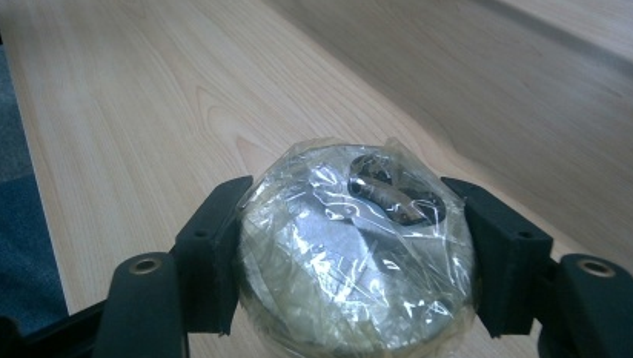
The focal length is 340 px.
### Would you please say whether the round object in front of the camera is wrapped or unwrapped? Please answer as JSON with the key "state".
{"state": "wrapped"}

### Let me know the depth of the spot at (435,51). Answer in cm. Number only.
35.0

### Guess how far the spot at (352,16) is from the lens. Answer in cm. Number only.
39.2

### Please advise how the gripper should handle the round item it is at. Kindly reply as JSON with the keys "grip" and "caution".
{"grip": "hold it by opposite sides with gentle, even pressure", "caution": "avoid snagging or tearing the loose clear film"}

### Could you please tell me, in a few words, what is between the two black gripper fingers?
A round, plastic-covered object

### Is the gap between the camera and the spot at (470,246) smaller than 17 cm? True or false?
true

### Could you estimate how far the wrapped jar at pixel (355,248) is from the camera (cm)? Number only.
7.5

